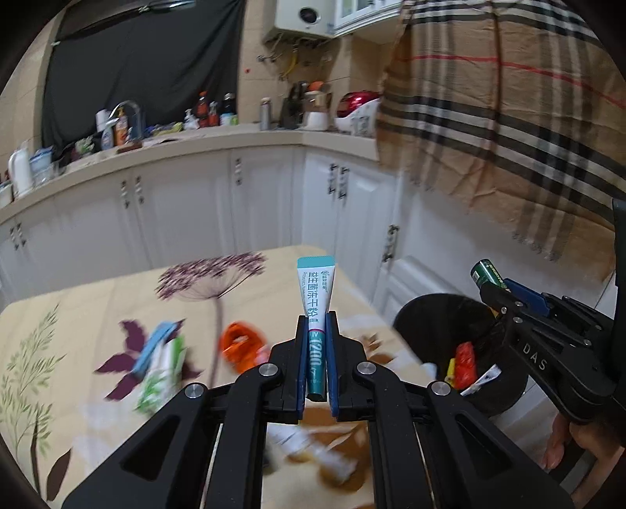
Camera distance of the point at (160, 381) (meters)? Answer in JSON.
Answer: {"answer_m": 0.155}
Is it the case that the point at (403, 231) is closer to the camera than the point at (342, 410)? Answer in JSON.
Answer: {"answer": false}
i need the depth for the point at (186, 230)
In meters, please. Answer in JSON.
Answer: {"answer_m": 0.970}
